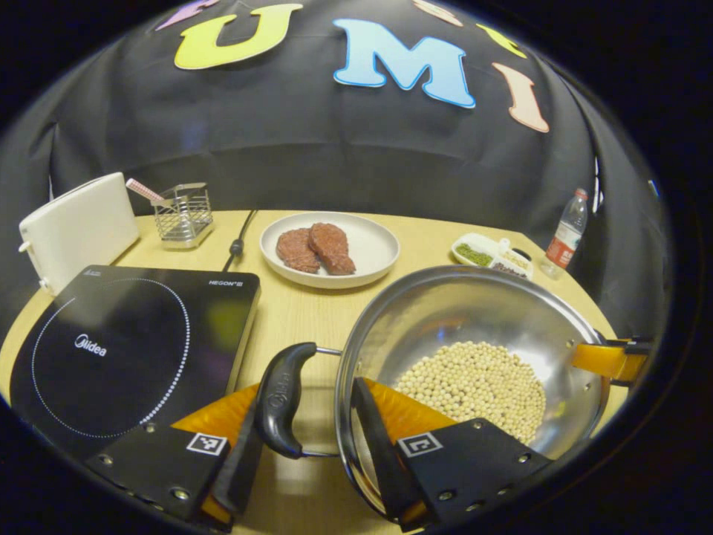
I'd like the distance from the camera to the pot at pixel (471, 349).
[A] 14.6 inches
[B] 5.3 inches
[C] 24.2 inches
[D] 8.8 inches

D

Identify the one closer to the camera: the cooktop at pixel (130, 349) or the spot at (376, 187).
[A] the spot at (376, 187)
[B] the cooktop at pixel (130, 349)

B

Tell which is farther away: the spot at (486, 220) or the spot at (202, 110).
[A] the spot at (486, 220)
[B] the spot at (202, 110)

A

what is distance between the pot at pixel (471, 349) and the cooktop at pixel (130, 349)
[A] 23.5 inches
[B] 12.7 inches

B

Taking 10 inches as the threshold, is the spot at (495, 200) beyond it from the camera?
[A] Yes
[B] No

A

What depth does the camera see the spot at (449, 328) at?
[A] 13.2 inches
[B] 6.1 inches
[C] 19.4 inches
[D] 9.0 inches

D

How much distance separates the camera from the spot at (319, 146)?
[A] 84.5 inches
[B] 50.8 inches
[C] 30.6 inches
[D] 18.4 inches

D

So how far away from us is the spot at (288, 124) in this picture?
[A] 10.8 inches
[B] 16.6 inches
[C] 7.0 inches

B

